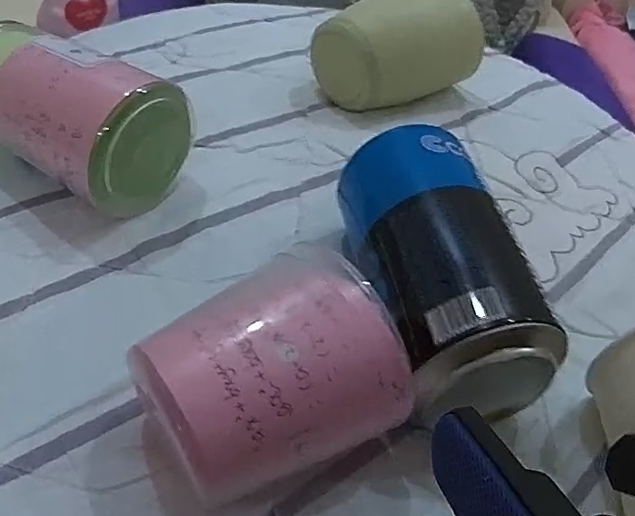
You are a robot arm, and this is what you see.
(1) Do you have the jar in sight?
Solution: Yep
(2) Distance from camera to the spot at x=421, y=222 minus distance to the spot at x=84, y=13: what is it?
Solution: -0.416 meters
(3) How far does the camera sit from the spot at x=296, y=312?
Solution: 0.155 meters
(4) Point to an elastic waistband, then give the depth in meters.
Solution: I don't see any elastic waistband in this image.
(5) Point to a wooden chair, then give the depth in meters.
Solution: There isn't a wooden chair in this view.
